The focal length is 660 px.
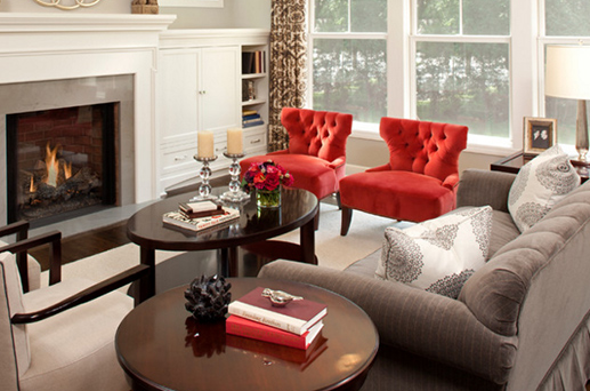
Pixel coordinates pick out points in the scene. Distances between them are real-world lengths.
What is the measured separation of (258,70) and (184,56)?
113 centimetres

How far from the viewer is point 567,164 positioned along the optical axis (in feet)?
11.0

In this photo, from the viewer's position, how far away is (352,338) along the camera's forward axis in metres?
1.93

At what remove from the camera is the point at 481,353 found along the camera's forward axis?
1.91m

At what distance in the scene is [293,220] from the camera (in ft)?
11.3

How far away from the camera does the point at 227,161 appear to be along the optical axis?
21.4 ft

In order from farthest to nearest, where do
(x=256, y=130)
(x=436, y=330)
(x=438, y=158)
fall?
(x=256, y=130)
(x=438, y=158)
(x=436, y=330)

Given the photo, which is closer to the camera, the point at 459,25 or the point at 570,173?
the point at 570,173

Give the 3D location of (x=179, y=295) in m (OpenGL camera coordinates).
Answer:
(-0.40, -0.34, -2.26)

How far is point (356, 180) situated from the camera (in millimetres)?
4891

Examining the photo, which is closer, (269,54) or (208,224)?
(208,224)

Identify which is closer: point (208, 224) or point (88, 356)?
point (88, 356)

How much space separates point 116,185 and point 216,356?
3.94 meters

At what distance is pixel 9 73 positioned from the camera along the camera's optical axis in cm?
443

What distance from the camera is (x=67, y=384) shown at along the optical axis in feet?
7.31

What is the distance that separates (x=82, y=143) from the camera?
17.6ft

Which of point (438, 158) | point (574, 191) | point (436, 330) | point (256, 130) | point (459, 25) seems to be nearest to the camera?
point (436, 330)

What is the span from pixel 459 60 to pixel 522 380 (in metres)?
4.37

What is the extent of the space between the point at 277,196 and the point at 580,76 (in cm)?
222

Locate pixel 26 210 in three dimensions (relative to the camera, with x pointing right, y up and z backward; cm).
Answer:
(-208, -12, -500)

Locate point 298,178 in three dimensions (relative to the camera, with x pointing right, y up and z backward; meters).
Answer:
(0.02, 0.13, -5.15)

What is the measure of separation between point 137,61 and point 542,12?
338cm

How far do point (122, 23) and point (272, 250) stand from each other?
7.82 feet
